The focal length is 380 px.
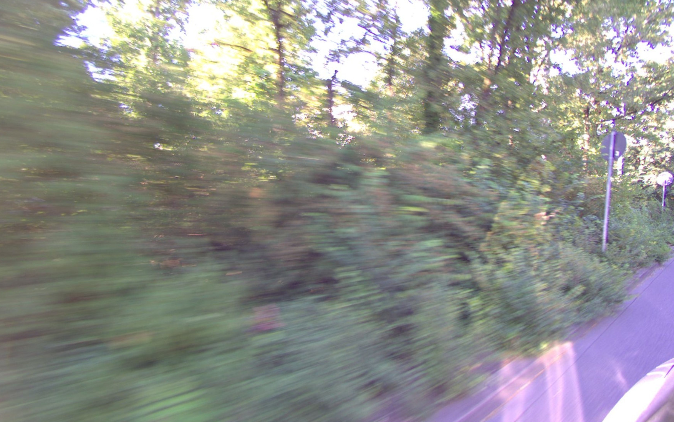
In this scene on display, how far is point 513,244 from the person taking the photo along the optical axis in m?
4.61

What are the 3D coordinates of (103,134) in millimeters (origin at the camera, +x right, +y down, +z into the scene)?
(-2069, -651, 3334)

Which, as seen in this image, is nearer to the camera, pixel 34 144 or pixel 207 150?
pixel 34 144

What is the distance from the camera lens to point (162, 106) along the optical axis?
345cm

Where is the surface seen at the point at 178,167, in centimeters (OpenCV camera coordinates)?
(-149, -40, 354)

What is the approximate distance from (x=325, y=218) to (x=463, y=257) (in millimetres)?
2502

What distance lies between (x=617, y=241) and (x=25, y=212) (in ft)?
36.3

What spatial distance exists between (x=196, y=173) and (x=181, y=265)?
2.50 m

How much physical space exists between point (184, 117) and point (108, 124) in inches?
27.8

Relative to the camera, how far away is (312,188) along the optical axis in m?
3.75

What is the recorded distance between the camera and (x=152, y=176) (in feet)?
10.4

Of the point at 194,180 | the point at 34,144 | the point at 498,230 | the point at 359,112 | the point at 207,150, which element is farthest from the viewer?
the point at 498,230

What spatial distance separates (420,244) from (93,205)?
2742 millimetres

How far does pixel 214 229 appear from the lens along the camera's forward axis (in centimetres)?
337

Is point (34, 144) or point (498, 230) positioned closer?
point (34, 144)

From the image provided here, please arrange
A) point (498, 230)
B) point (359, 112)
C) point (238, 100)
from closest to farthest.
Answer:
point (238, 100) < point (359, 112) < point (498, 230)

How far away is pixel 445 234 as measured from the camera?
4.76 metres

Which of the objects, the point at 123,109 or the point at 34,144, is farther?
the point at 123,109

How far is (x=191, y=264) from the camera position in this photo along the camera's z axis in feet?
18.6

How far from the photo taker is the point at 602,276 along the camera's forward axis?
613 cm

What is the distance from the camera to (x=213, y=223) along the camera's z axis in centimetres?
345

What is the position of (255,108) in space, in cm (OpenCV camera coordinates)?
(-71, -85, 328)

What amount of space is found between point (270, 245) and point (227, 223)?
0.46 metres
